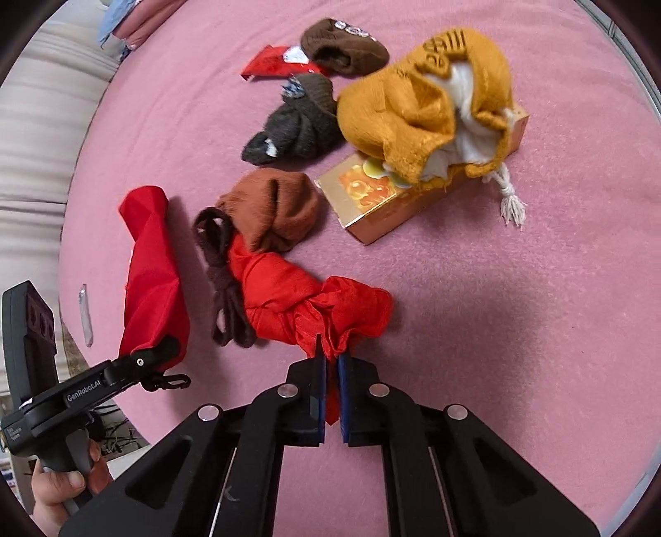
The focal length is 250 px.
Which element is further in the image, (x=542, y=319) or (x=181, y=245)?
(x=181, y=245)

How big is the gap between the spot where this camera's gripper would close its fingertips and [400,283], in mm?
56

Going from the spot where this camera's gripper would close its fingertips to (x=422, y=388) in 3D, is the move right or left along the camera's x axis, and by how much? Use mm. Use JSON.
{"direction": "right", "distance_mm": 57}

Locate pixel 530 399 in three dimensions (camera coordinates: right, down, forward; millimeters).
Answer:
(129, 77, 110)

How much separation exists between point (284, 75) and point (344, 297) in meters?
0.21

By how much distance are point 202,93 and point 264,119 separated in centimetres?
15.2

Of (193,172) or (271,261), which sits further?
(193,172)

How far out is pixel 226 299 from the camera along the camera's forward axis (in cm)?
17.2

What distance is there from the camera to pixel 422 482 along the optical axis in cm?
4.1

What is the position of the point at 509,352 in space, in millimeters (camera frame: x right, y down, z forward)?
(107, 45, 119)

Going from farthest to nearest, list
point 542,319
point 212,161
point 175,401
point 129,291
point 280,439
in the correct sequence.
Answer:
point 175,401, point 212,161, point 129,291, point 542,319, point 280,439

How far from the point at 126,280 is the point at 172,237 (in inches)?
5.92

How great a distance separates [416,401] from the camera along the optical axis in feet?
0.46

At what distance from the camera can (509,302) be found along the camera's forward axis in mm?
121

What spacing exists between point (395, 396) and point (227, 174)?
0.22 m

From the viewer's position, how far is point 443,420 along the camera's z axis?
0.06 m

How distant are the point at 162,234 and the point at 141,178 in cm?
19.0

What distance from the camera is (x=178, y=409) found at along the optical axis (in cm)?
23.8

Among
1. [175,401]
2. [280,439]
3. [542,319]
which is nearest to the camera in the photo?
[280,439]

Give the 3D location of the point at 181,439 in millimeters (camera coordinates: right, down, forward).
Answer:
(-42, 46, 53)

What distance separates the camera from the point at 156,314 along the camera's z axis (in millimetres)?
176

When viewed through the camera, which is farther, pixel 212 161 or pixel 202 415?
pixel 212 161

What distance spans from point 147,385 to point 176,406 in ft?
0.38

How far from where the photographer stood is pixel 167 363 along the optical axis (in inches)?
6.43

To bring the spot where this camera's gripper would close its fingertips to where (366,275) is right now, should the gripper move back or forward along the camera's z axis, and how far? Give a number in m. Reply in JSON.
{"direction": "forward", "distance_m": 0.026}

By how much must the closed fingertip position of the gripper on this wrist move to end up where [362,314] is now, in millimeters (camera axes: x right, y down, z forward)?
(15, -18, -4)

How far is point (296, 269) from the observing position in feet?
0.49
